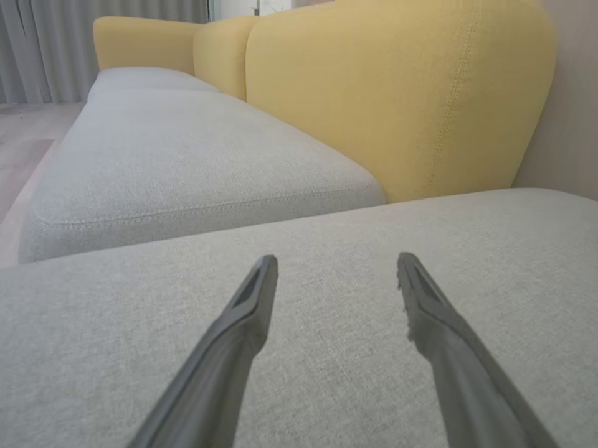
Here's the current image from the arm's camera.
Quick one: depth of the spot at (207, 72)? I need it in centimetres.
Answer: Around 195.4 centimetres
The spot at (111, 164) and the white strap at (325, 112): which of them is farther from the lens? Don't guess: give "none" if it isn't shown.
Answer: none
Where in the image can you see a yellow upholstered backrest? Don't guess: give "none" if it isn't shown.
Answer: (403, 93)
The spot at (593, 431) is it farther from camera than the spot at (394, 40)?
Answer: No
